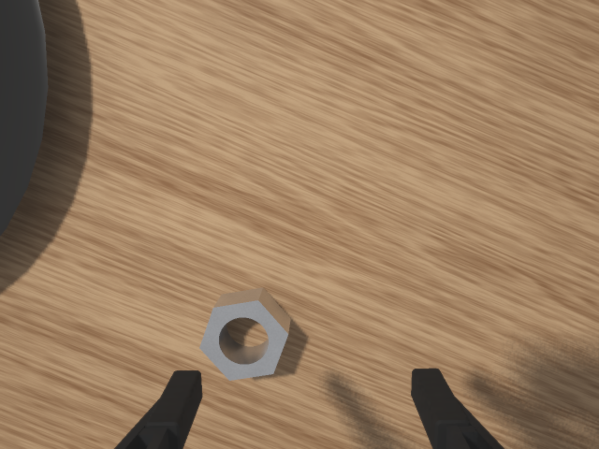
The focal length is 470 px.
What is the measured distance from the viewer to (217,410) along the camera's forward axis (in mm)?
213

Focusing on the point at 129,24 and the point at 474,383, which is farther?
the point at 474,383

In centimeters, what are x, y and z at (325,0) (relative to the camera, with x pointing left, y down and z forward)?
(-1.0, -8.7, 18.1)

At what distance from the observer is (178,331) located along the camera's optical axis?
20.7 centimetres

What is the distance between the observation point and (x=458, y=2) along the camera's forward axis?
0.589 ft

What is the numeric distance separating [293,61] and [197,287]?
0.338 feet

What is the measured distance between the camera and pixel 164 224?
19.9 centimetres

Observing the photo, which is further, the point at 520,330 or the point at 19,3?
the point at 520,330

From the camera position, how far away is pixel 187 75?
18.8cm

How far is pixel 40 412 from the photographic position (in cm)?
21.7

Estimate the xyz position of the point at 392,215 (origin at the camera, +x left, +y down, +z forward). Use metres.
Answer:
(-0.039, -0.004, 0.195)

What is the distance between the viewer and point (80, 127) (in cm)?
19.3

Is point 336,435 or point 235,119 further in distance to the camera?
point 336,435

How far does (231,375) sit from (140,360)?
48mm

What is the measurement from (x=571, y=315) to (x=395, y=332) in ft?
0.25

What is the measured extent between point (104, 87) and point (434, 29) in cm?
13.4

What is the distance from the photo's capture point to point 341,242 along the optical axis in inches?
7.79

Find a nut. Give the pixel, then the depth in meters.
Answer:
[240,354], 0.198 meters
